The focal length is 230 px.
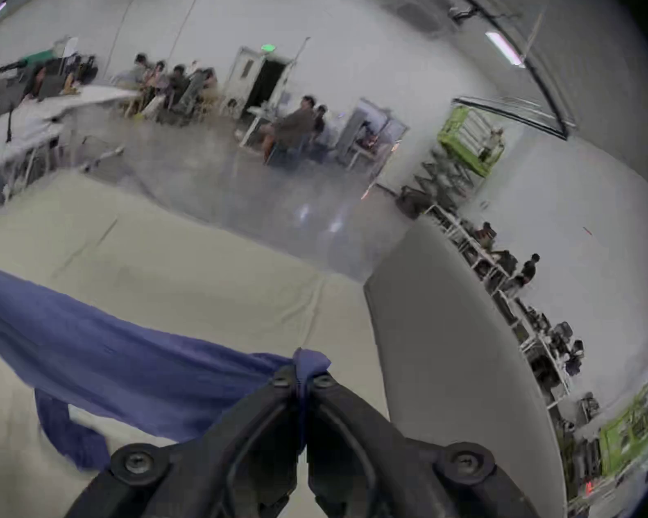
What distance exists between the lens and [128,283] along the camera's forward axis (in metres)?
0.582

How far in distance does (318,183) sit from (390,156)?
3.525m

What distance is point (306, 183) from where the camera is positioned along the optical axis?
3.819 metres

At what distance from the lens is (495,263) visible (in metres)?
3.872

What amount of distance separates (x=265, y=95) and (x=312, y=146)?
2190mm

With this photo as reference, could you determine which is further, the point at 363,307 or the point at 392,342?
the point at 363,307

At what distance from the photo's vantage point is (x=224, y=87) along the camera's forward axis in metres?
4.772

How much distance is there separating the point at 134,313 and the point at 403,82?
731.3cm

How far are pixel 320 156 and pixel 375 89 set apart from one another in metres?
2.620

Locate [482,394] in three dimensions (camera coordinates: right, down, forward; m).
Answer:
(0.426, 0.345, 0.451)

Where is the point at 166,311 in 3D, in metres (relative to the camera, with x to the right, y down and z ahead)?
(-0.491, 0.163, 0.603)

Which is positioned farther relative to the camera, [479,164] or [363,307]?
[479,164]

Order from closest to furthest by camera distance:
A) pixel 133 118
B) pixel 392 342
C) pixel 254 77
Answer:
pixel 392 342, pixel 133 118, pixel 254 77

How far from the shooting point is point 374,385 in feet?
2.599

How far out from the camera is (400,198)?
6.255 m

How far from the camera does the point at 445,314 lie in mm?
696

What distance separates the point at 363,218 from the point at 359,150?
3.551 metres

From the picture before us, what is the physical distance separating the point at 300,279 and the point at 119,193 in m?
1.024

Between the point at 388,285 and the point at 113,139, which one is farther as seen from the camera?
the point at 113,139

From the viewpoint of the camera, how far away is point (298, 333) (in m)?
0.818

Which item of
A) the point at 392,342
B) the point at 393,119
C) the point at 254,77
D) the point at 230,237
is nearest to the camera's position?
the point at 392,342

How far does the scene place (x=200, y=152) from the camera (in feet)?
9.241

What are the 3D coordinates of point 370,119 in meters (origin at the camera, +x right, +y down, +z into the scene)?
(1.364, -3.899, 5.740)
